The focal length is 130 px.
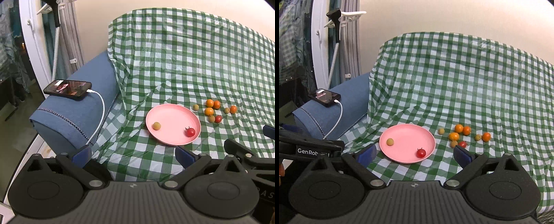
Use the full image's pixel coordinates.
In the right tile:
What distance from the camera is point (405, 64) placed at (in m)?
0.73

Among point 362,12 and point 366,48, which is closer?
point 362,12

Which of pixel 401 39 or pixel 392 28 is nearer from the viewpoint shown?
pixel 401 39

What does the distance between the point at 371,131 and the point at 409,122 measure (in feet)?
0.58

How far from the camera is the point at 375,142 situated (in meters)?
0.45

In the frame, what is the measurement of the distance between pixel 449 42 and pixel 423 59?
0.626 ft

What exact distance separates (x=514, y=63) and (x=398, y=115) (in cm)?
77.0

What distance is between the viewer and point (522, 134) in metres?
0.48

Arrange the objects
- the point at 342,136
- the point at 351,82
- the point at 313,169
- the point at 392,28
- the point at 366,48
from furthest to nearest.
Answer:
the point at 366,48 > the point at 392,28 > the point at 351,82 > the point at 342,136 > the point at 313,169

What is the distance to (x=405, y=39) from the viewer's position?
72.5 cm

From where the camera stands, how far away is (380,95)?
64.5cm

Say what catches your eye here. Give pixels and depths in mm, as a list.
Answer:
- red tomato (421, 153): 398 mm
- plain cream-coloured wall (451, 15): 669 mm
- green-and-white checked plastic cloth (459, 82): 693 mm
- pink plate (406, 138): 484 mm

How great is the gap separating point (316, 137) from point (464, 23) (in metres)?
1.01

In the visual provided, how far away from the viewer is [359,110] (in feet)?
1.66

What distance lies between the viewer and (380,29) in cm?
87.2

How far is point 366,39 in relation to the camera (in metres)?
0.95

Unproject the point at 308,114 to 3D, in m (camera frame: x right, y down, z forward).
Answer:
(-0.350, -0.005, 0.311)

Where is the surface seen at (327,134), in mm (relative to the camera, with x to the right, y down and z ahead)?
(-264, 56, 317)
